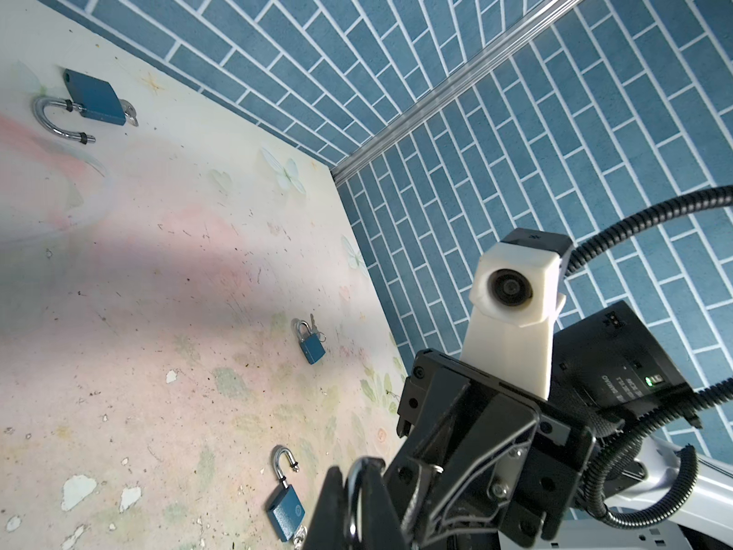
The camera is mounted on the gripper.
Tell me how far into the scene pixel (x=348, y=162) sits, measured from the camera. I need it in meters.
Close to 0.858 meters.

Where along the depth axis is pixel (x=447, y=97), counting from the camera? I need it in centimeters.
Looks like 76.2 centimeters.

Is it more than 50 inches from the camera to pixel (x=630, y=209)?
no

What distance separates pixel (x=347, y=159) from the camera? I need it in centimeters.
It's roughly 85.9 centimeters from the lens.

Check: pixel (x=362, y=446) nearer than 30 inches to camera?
yes

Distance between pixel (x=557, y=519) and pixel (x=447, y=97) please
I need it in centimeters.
Approximately 79.4 centimeters.

